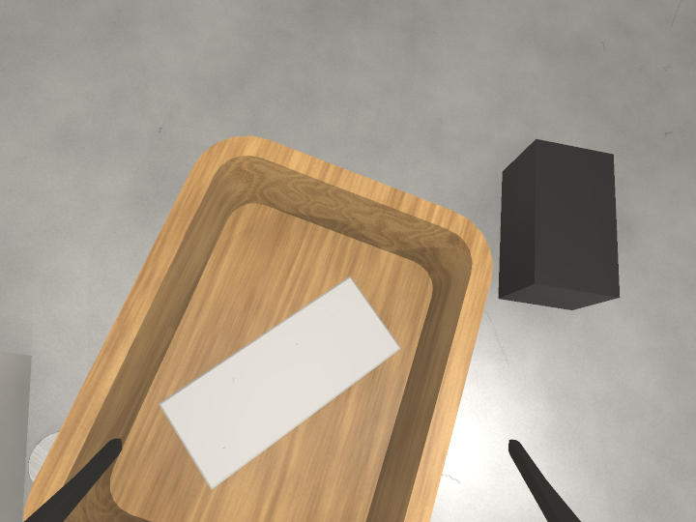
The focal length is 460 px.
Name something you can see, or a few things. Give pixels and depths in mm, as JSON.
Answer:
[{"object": "block", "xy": [277, 381], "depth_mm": 159}, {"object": "tray", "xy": [241, 283], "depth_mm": 198}]

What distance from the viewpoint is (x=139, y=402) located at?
17.5cm

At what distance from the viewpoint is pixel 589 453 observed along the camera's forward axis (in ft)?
0.67

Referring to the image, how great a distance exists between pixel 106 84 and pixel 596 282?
9.23 inches

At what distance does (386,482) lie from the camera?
0.17 meters

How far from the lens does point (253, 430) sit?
0.506 ft

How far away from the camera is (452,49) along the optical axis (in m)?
0.25

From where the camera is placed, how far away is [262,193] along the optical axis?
19.7 centimetres

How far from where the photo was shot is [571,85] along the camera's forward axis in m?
0.26

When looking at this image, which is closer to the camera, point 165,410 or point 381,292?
point 165,410

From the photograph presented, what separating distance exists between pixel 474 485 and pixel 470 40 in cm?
22.3

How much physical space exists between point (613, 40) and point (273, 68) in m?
0.20

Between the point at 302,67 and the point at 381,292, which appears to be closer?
the point at 381,292

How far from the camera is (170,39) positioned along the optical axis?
22.8 cm

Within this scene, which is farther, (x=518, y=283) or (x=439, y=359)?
(x=518, y=283)

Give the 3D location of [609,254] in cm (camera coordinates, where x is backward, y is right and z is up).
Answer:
(-19.4, 10.9, 0.3)

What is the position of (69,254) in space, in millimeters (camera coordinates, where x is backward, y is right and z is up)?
(-194, -116, 3)
